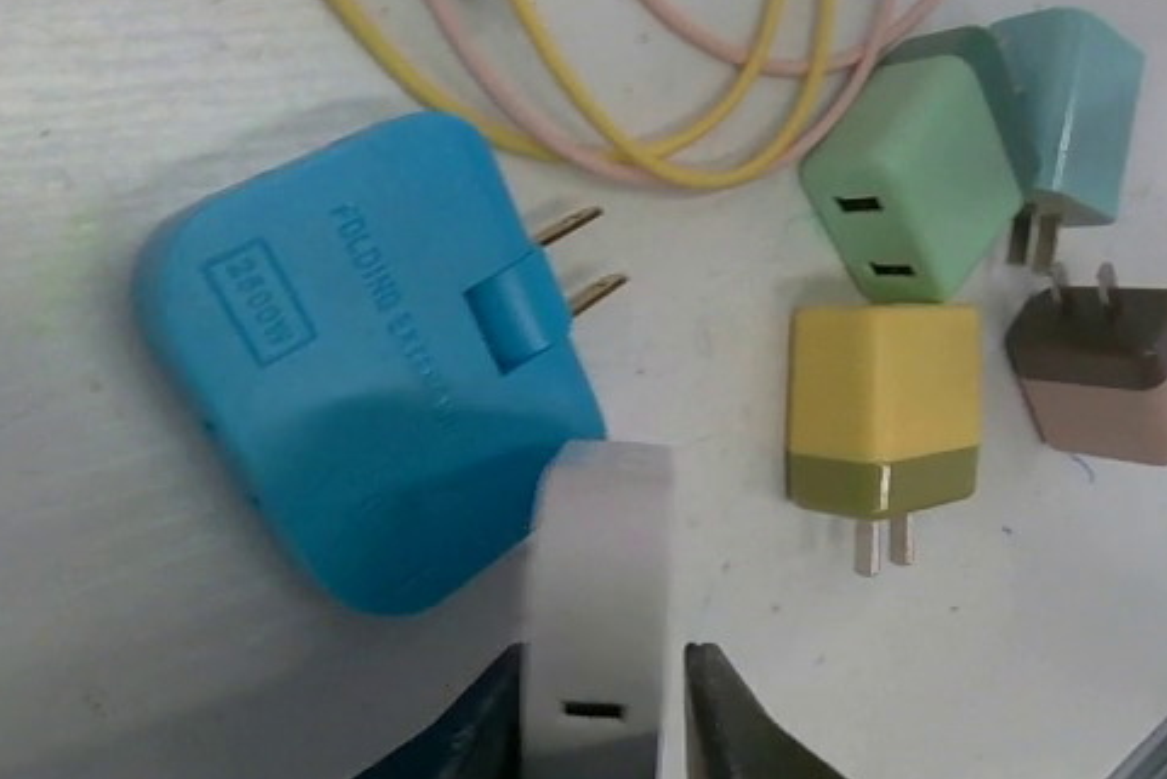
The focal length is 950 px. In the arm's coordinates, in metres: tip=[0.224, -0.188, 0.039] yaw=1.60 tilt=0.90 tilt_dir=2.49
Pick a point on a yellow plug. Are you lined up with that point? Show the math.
Yellow plug: at (886, 374)
Spot straight below the gripper: (518, 609)
Gap right in the picture ≈ 0.073 m
Gap up in the picture ≈ 0.041 m
Picture right, in the arm's axes = (cos(yaw), sin(yaw)) = (cos(1.60), sin(1.60)) = (-0.029, 1.000)
Picture up, in the arm's axes = (-sin(yaw), cos(yaw)) = (-1.000, -0.029)
Move = gap right * picture right + gap up * picture up = 0.073 * (-0.029, 1.000) + 0.041 * (-1.000, -0.029) = (-0.043, 0.072) m
New position = tip + move = (0.224, -0.188) + (-0.043, 0.072) = (0.181, -0.116) m
Distance to move = sqrt((-0.043)^2 + 0.072^2) = 0.084 m
Lined up (within 0.02 m)? 0.084 >= 0.02, so no
